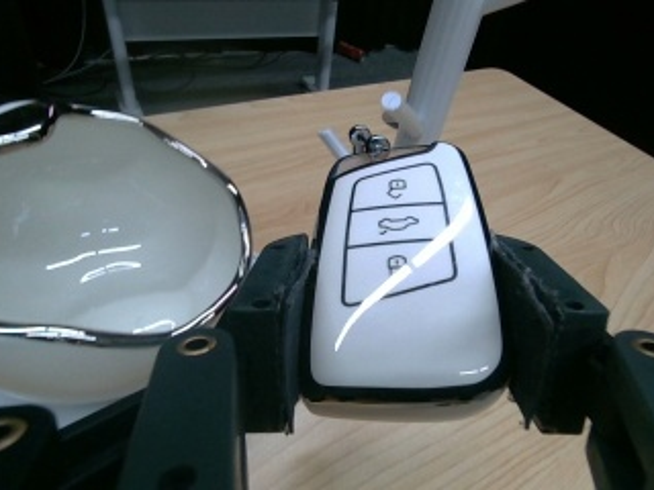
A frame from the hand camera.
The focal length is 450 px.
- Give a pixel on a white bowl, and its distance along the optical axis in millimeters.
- (74, 254), 237 millimetres
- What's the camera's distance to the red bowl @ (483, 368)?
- no red bowl visible
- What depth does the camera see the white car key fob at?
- around 92 millimetres
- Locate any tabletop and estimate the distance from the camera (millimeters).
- (614, 205), 413 millimetres
